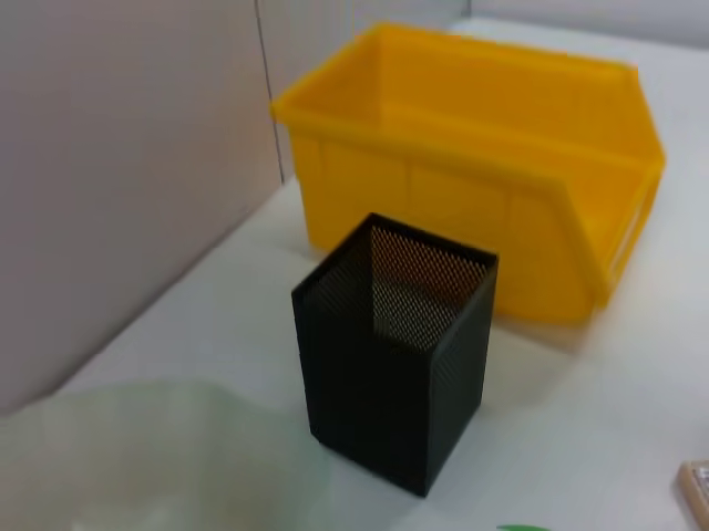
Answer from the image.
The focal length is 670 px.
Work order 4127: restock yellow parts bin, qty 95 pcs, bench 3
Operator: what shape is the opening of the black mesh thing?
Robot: Its opening is roughly square.
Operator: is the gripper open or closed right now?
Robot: Can't tell, no jaws clearly visible
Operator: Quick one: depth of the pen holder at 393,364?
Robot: 28.8 centimetres.
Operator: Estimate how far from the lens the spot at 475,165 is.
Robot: 36.3 centimetres.
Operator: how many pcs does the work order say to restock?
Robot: The work order says to restock 95 pcs.
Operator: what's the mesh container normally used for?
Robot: Holding pens and pencils
